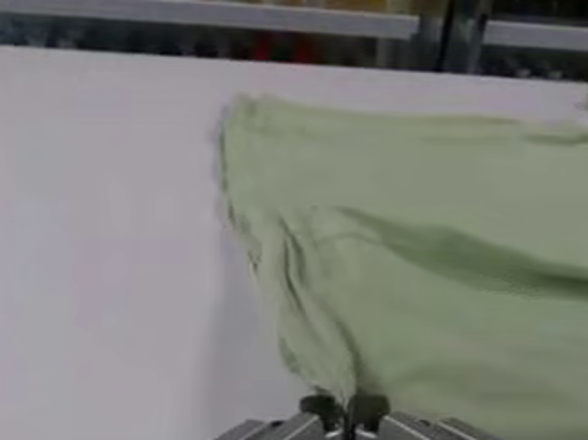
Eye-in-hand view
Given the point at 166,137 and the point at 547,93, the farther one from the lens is the point at 547,93.
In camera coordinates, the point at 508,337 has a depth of 27.0 centimeters.
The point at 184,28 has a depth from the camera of 118.5 centimeters.
